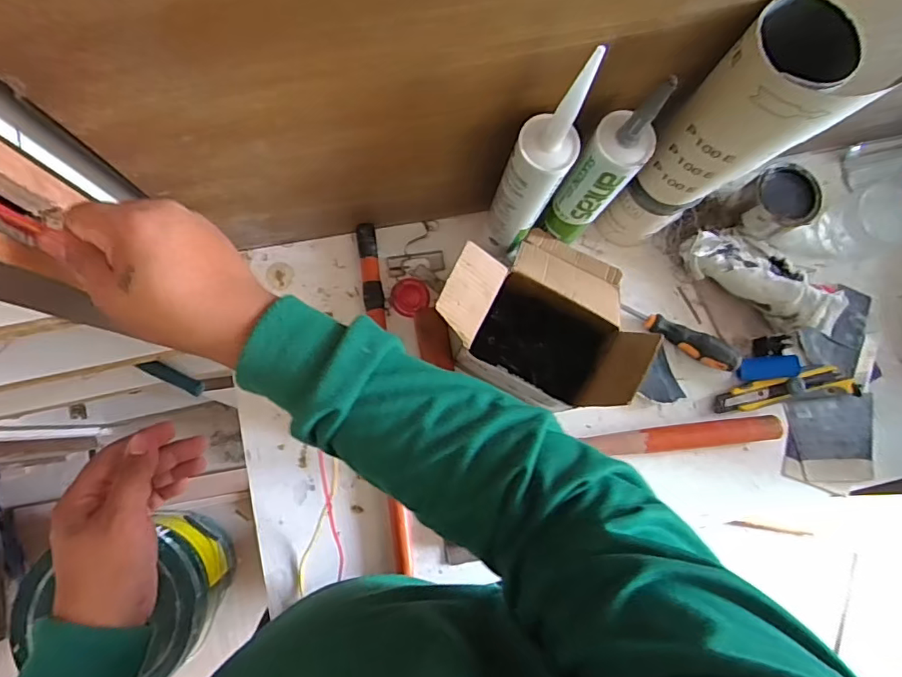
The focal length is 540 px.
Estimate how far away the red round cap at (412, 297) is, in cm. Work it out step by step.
Edges: (388, 300), (430, 300)
Physical span ~ 4.7 cm
Apparent span = 430 - 388 = 42 px
Depth = focal length * physical span / apparent span = 540 * 4.7 / 42 = 60.4 cm
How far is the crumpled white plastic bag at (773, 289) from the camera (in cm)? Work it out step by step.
Edges: (687, 239), (833, 326)
Physical span ~ 19.2 cm
Apparent span = sqrt((833 - 687)**2 + (326 - 239)**2) = 170 px
Depth = focal length * physical span / apparent span = 540 * 19.2 / 170 = 61.0 cm
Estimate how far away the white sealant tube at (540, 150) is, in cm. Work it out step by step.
Edges: (596, 47), (511, 252)
Physical span ~ 19.5 cm
Apparent span = sqrt((596 - 511)**2 + (252 - 47)**2) = 222 px
Depth = focal length * physical span / apparent span = 540 * 19.5 / 222 = 47.4 cm
